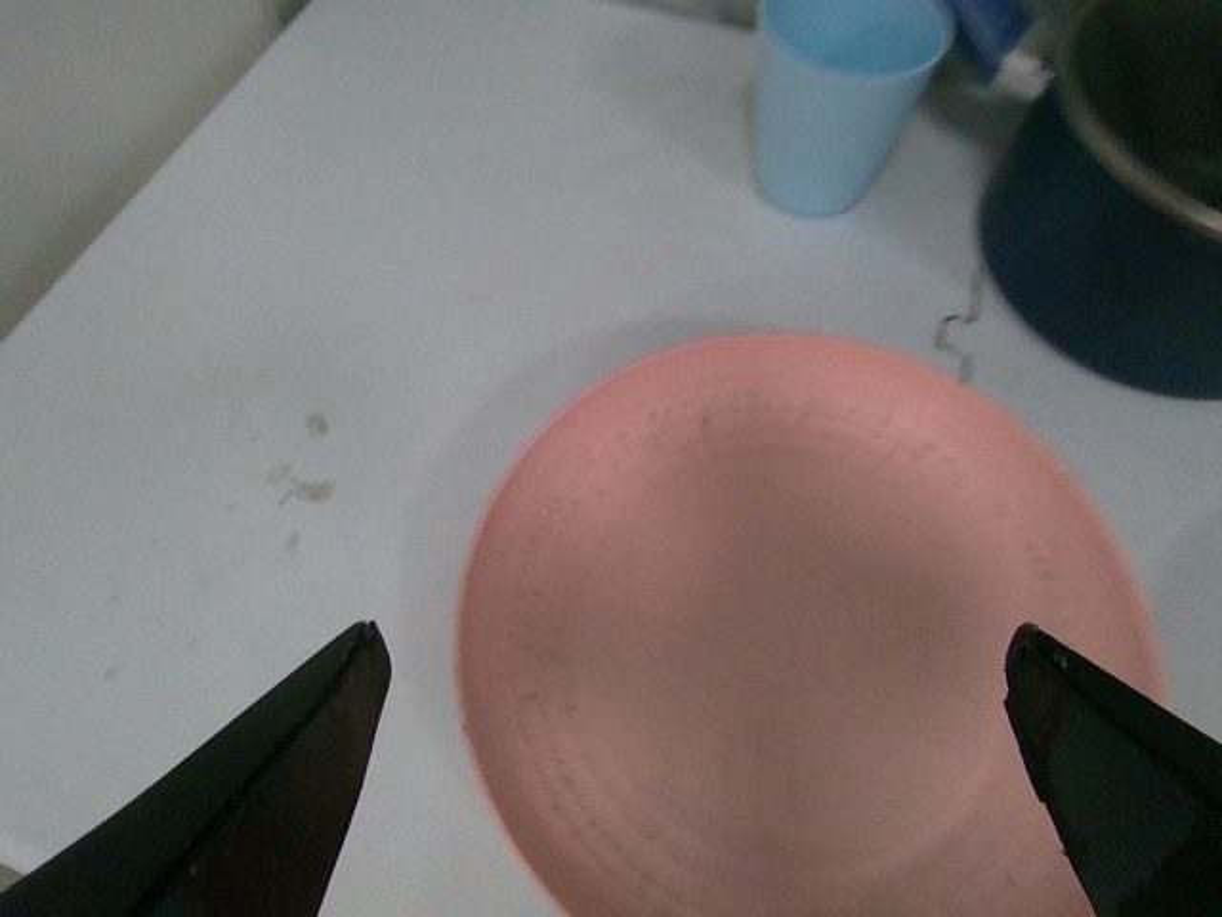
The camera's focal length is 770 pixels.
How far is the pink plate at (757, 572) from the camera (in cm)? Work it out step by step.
Physical size ≈ 22.8 cm
Opposite edges: (459, 625), (1150, 625)
Size in pixels = 1150 - 459 = 691 px
Depth = focal length * physical size / size in pixels = 770 * 22.8 / 691 = 25.4 cm
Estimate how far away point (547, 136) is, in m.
0.39
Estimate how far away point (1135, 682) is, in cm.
24.5
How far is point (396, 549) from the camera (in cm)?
29.1
